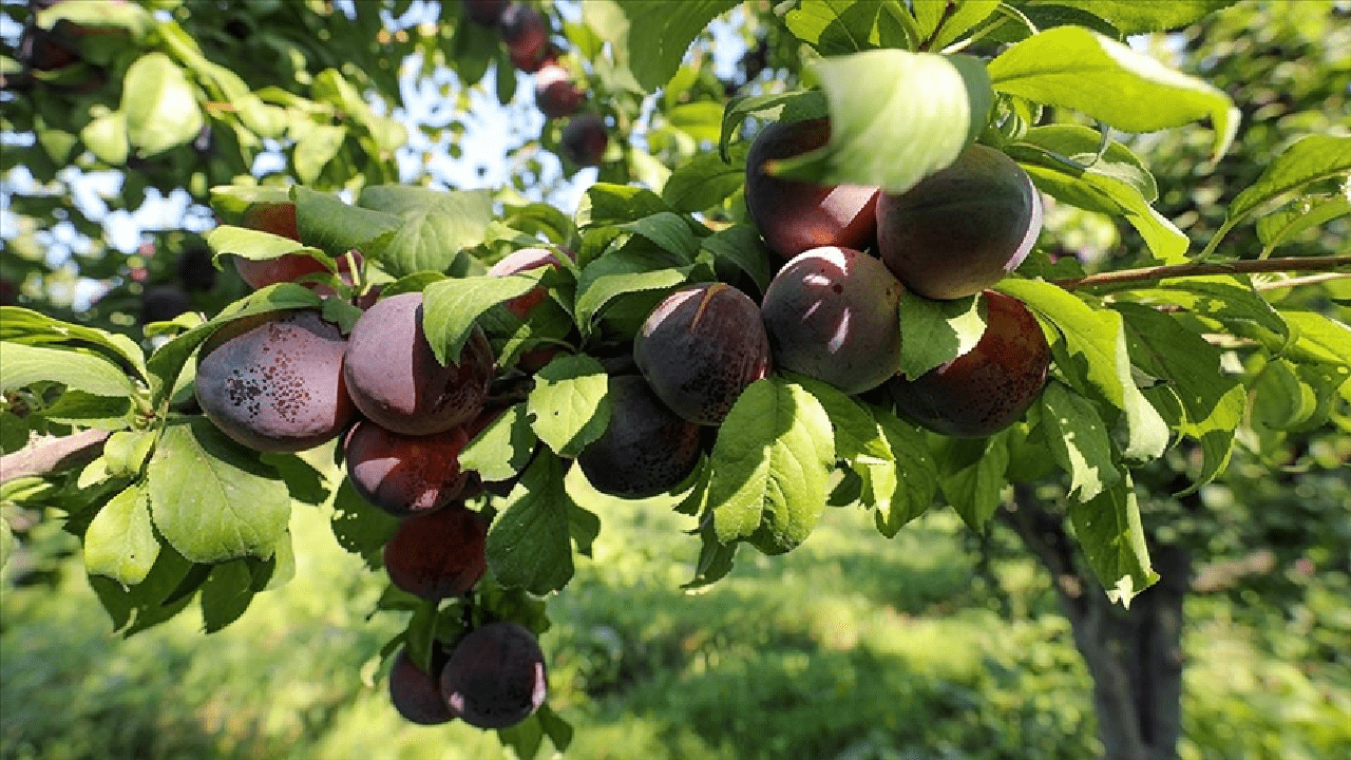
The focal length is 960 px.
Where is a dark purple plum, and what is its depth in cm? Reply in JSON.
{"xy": [981, 376], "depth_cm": 30.4}
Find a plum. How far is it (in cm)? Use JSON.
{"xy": [959, 225], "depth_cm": 26.5}
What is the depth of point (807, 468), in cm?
27.4
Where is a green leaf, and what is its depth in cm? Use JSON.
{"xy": [1110, 82], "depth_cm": 23.3}
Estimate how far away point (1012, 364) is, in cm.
30.6
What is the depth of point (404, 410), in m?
0.321
